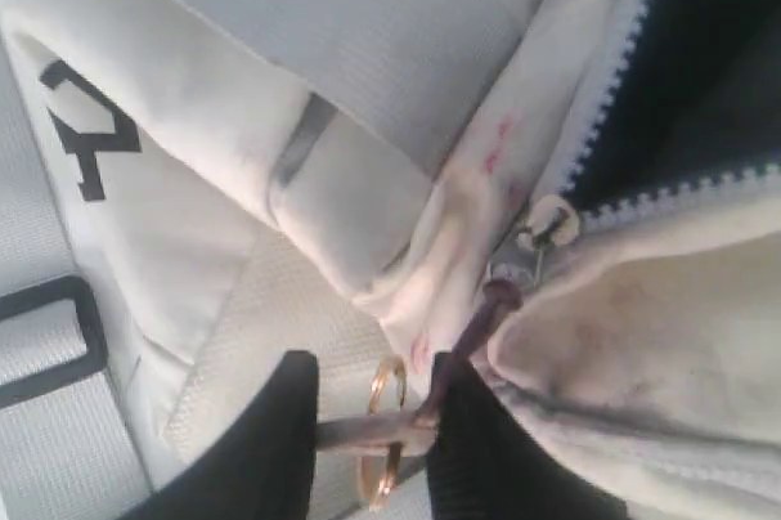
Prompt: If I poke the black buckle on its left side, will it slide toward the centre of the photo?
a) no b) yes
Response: b)

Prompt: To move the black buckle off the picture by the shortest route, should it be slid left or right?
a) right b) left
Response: b)

